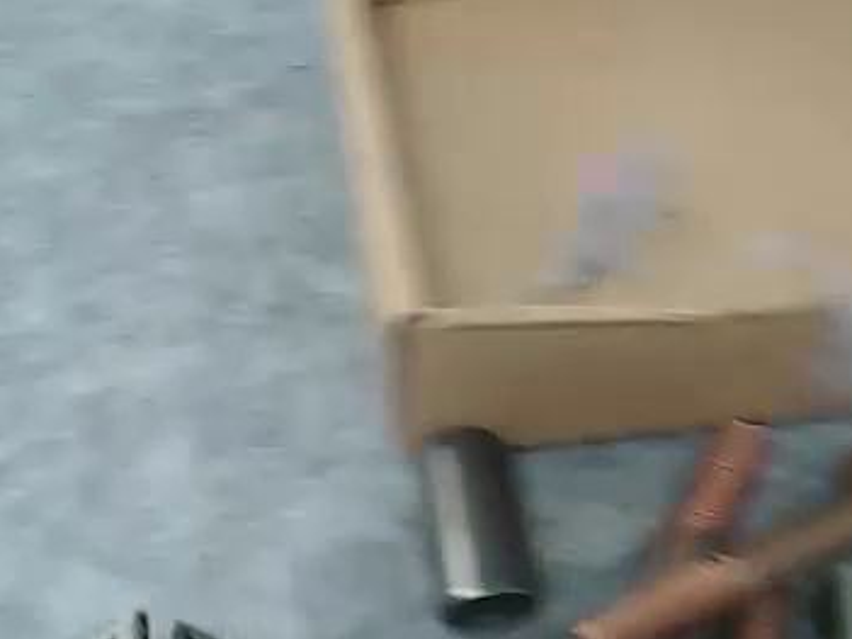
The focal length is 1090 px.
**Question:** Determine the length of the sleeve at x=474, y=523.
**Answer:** About 34 millimeters

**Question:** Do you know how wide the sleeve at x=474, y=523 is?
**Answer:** About 17 millimeters

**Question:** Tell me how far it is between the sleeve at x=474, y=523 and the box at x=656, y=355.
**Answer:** About 44 millimeters

